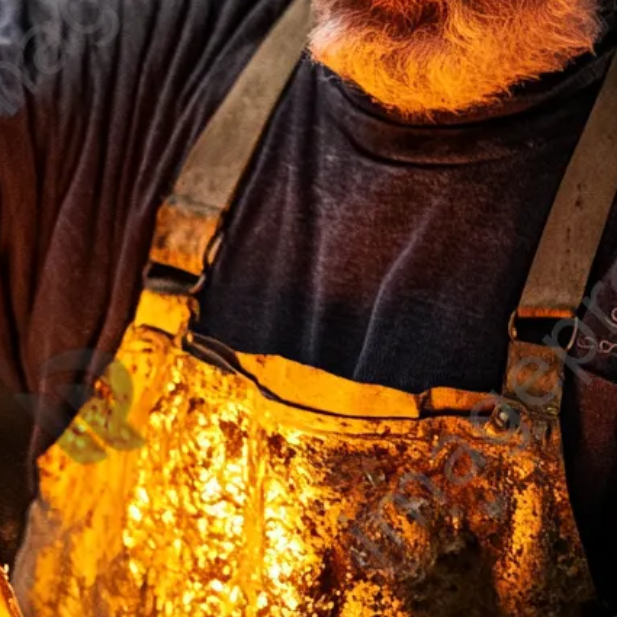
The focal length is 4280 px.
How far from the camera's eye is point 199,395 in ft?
15.4

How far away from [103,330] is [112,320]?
3 cm

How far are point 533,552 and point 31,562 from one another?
2.38ft

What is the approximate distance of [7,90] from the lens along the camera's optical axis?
5023mm

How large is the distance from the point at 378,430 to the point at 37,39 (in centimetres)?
83

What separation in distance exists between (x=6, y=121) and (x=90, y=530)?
1.71ft

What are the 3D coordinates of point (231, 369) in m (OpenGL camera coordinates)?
(-0.08, -0.07, -4.68)

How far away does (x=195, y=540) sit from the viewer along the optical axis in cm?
466

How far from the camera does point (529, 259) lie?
4622 millimetres

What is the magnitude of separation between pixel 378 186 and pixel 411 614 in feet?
1.78

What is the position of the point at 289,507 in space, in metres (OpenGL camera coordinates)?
(-0.02, -0.21, -4.56)

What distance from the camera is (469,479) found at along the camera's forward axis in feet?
14.6

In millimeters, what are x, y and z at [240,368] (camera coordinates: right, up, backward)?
(-75, -65, -4674)

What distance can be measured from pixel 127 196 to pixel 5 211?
16cm

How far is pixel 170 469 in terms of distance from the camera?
185 inches

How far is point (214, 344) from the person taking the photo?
15.5ft

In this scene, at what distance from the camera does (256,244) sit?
15.9ft

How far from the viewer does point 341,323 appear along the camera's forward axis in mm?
4722
